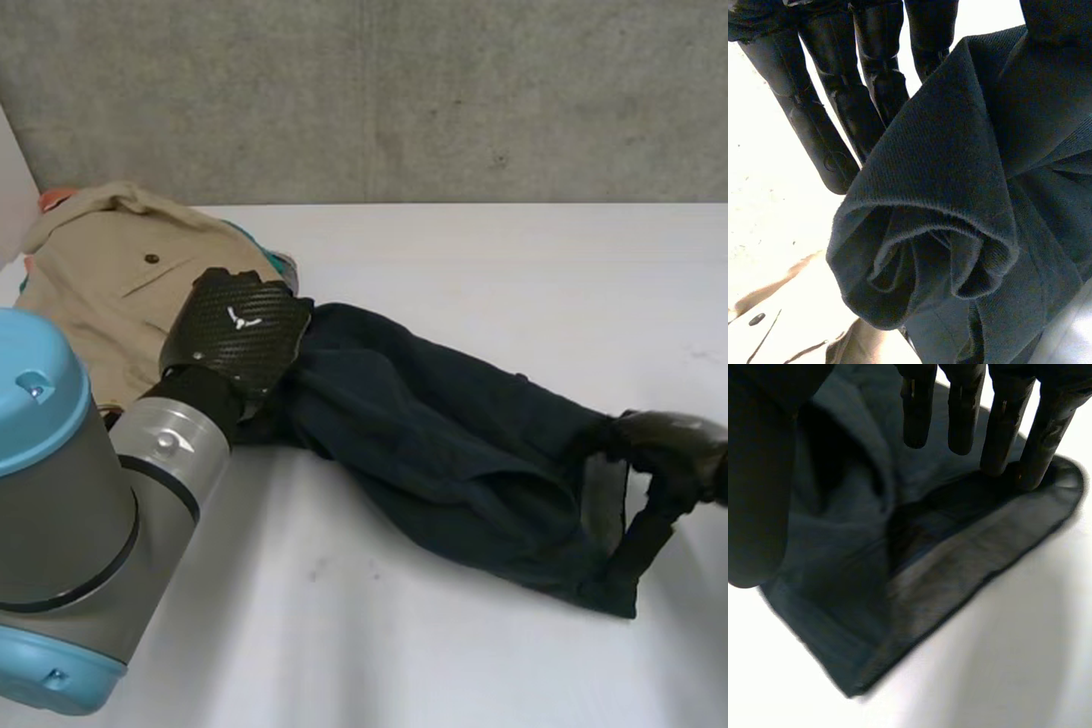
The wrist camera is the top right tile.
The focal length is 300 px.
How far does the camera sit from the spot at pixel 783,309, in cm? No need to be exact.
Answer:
Somewhere near 30 cm.
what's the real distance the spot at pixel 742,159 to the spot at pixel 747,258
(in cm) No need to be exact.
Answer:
I'd say 20 cm.
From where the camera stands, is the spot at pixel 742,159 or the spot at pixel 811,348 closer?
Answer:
Looks like the spot at pixel 811,348.
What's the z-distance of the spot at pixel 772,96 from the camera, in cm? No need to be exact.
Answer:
It's roughly 63 cm from the lens.
